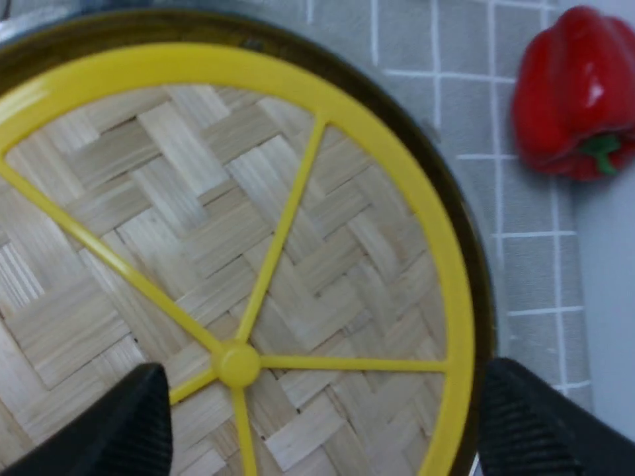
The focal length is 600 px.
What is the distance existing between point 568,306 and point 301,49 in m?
0.230

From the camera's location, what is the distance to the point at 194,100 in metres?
0.200

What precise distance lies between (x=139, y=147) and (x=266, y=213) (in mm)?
47

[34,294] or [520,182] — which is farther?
[520,182]

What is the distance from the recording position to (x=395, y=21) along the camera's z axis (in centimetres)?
33.7

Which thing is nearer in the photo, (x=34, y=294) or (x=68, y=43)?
(x=34, y=294)

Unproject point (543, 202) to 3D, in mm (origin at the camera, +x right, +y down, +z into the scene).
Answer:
(135, -21, 363)

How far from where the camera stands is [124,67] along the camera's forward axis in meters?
0.195

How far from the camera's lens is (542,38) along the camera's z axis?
1.077 ft

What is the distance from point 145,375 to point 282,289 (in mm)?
97

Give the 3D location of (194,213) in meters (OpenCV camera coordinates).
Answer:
(-0.040, -0.008, 0.196)

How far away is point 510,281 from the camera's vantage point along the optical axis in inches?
13.87

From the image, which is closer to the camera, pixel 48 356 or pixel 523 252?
pixel 48 356

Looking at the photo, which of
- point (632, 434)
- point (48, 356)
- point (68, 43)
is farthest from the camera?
point (632, 434)

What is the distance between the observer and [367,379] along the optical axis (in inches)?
8.27

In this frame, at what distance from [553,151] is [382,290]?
0.494 ft

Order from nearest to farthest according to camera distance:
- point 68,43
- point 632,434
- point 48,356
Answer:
1. point 48,356
2. point 68,43
3. point 632,434

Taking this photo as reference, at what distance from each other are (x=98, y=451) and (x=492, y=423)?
70 mm

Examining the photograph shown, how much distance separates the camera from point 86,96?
19.1 centimetres

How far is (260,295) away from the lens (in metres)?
0.197

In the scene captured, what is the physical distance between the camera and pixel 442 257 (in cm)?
22.6

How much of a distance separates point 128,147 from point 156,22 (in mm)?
60

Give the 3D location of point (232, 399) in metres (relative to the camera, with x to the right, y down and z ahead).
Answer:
(-0.028, 0.052, 0.193)
